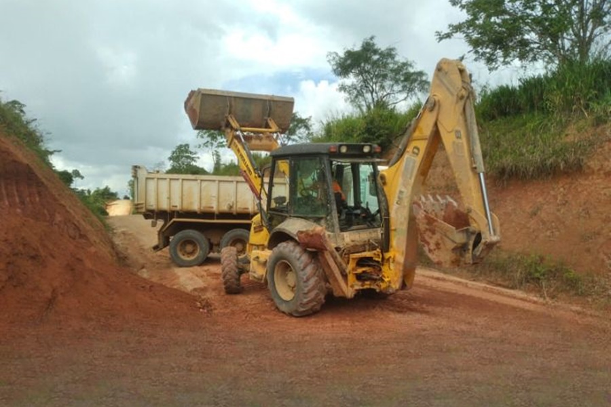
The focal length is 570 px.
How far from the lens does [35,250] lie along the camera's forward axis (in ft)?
24.0

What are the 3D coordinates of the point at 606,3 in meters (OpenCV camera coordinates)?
(7.46, -4.97, 14.24)

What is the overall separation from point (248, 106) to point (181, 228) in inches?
162

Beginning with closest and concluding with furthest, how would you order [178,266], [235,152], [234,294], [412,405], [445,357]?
[412,405] < [445,357] < [234,294] < [235,152] < [178,266]

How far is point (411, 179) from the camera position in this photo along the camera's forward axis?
678cm

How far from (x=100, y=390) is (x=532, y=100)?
13.5m

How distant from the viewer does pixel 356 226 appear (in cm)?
741

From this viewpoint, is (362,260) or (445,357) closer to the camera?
(445,357)

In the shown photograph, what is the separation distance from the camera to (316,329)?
6.52 metres

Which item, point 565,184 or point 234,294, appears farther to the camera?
point 565,184

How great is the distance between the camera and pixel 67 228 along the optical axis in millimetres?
10203

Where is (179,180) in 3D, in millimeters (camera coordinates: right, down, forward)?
(-2979, -554, 13594)

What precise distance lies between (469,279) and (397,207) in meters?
4.69

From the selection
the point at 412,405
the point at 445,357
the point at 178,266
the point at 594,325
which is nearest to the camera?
the point at 412,405

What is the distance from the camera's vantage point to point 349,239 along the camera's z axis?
7141 mm

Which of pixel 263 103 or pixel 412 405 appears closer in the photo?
pixel 412 405

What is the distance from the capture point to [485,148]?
46.9 ft

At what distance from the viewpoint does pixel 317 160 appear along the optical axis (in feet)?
24.1

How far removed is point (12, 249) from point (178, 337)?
104 inches

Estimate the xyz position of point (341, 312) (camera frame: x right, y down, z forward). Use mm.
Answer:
(458, 1400, 7383)

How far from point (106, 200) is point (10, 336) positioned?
129 feet

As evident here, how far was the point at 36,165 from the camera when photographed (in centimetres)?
1327

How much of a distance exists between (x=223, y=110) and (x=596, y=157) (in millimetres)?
7527
